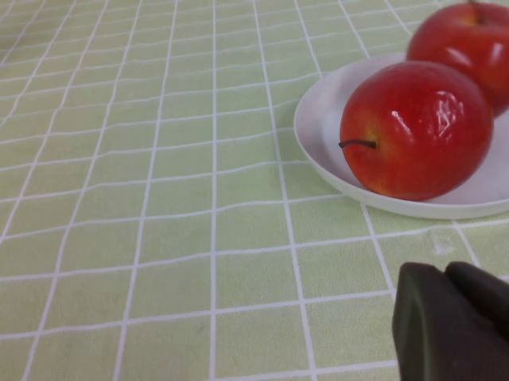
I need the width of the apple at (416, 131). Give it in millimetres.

81 mm

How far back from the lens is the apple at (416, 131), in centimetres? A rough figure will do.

25 cm

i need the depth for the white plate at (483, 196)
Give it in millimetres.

295 mm

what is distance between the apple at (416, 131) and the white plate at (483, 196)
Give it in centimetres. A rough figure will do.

8 cm

